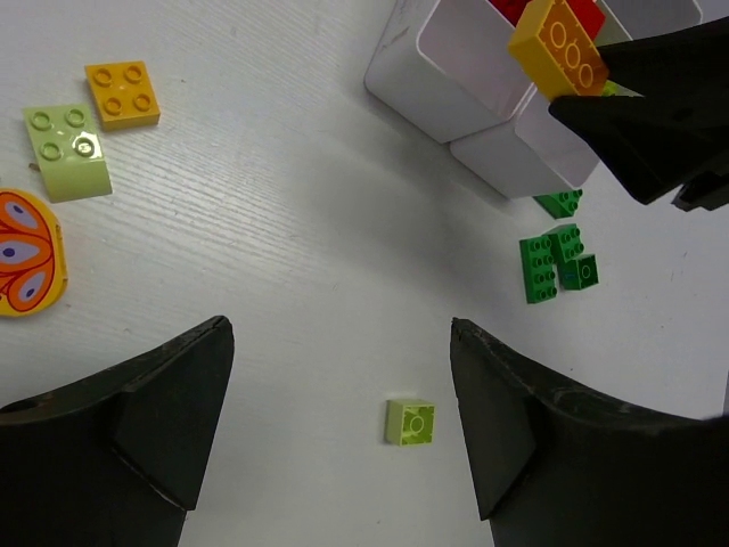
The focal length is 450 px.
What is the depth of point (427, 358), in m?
0.381
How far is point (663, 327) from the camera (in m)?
0.561
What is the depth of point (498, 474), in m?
0.097
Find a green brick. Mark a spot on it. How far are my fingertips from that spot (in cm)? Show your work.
Where the fingertips would meet: at (339, 328), depth ≈ 14.9 cm
Green brick: at (411, 416), depth ≈ 34.9 cm
Ahead = object depth - fingertip depth = 34.9 - 14.9 = 20.0 cm
Right of the fingertips ≈ 4.9 cm
Down from the fingertips ≈ 9.2 cm
Total distance = √(ahead² + right² + down²) = √(20.0² + 4.9² + 9.2²) = 22.6 cm
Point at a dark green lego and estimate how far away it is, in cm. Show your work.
Pixel: (578, 274)
Edge pixels: (560, 277), (597, 269)
Span in pixels = √((597 - 560)² + (277 - 269)²) = 38 px
Actual span ≈ 4.0 cm
Distance from the camera = focal length × actual span / span in pixels = 450 × 4.0 / 38 = 47.4 cm
